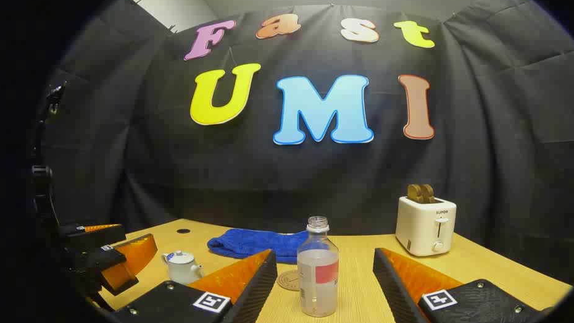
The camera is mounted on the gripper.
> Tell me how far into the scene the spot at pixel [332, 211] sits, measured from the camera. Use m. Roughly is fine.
I'd say 0.61 meters.
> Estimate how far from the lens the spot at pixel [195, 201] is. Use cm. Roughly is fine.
72 centimeters or so.
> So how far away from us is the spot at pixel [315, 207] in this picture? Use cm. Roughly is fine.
Close to 62 centimeters.
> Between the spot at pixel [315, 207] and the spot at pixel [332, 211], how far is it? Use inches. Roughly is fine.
I'd say 2 inches.
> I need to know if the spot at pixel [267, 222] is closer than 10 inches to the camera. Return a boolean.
false
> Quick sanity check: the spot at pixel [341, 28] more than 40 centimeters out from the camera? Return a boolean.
true
